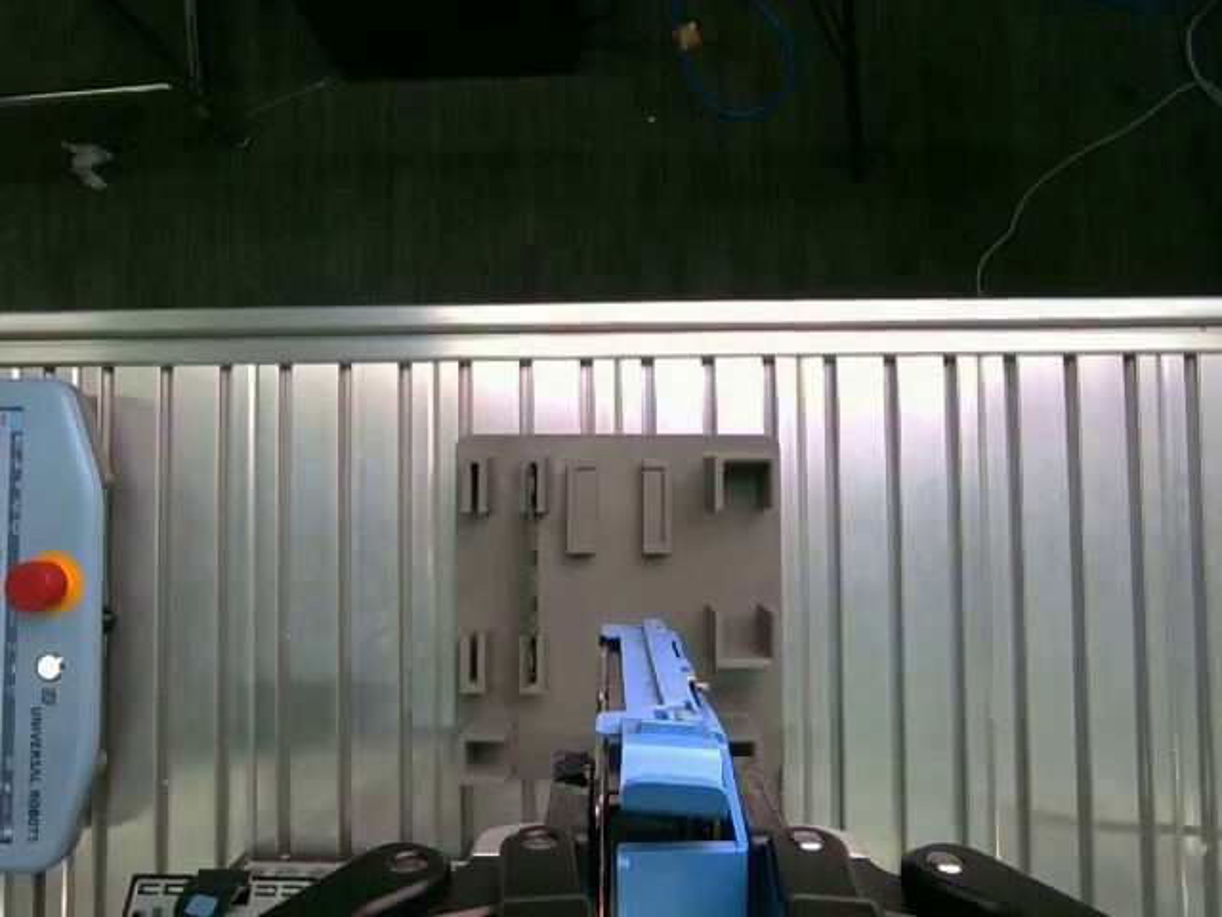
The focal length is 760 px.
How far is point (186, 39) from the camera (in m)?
1.275
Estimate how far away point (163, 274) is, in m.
1.317
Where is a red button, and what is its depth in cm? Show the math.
Pixel: (35, 587)
Endpoints: (36, 560), (36, 610)
Apparent size = 610 − 560 = 50 px
Real size ≈ 2.8 cm
Depth = focal length × real size / apparent size = 760 × 2.8 / 50 = 42.6 cm
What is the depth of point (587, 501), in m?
0.472
